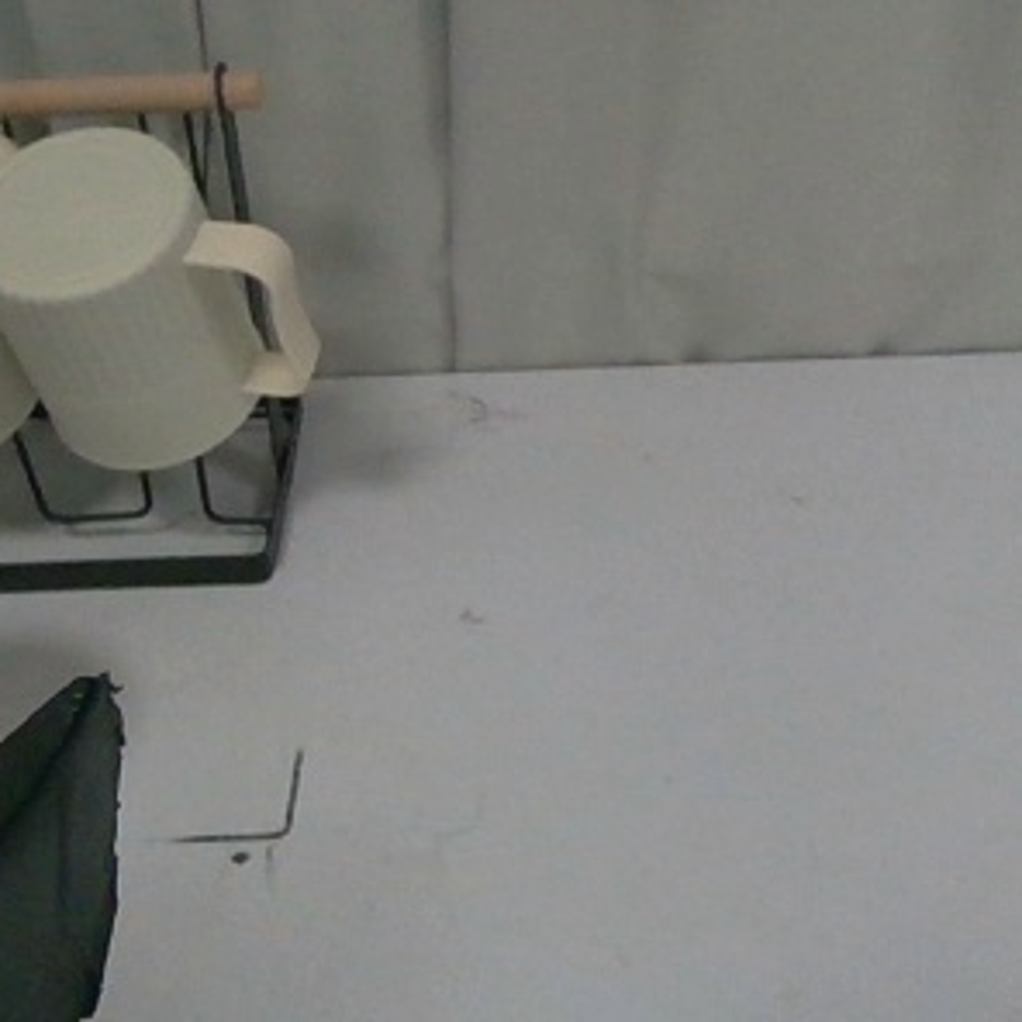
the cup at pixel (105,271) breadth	0.08 m
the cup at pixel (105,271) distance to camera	0.42 m
